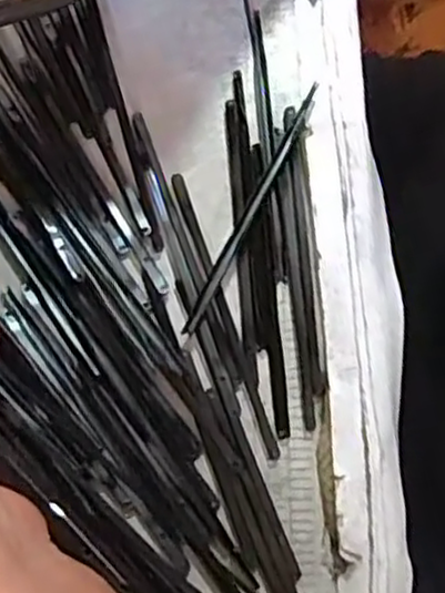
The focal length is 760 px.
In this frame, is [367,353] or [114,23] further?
[114,23]

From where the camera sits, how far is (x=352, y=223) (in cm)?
25.7

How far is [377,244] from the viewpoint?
0.258m

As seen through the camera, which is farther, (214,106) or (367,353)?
(214,106)

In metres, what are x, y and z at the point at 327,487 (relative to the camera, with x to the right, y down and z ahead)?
(0.032, 0.059, 0.233)

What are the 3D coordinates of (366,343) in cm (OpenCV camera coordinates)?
(4.6, 1.5, 24.5)

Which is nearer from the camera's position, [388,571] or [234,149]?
[388,571]

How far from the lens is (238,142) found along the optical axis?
0.874ft

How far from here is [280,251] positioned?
10.12 inches

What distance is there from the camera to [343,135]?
268mm

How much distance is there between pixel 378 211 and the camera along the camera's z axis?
26.1 centimetres

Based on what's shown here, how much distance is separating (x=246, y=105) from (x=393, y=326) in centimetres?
9.2

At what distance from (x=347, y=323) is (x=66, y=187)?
0.339 feet

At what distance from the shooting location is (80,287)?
245 mm

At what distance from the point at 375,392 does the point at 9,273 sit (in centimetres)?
12.5

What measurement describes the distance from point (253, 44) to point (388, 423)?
0.461 feet

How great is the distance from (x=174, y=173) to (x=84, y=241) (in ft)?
0.128

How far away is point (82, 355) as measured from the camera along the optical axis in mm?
239

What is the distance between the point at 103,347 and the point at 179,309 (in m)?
0.027

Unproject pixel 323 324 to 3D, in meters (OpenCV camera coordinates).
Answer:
(0.032, 0.009, 0.248)

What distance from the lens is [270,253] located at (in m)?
0.257
